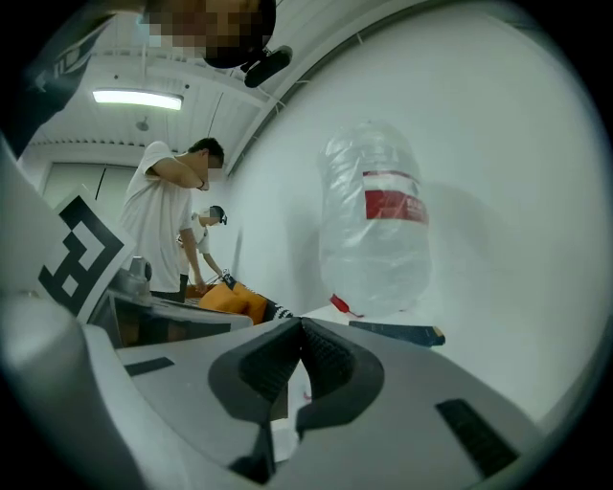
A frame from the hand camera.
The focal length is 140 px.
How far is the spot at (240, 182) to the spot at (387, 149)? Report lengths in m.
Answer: Approximately 2.26 m.
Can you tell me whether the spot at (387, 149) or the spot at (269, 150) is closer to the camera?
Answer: The spot at (387, 149).
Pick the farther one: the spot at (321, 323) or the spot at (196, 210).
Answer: The spot at (196, 210).
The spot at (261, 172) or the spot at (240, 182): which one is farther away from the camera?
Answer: The spot at (240, 182).
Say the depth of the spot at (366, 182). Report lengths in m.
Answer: Approximately 0.25 m.
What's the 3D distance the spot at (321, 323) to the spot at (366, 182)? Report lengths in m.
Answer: Approximately 0.26 m.
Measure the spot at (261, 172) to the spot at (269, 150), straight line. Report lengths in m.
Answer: Approximately 0.25 m.
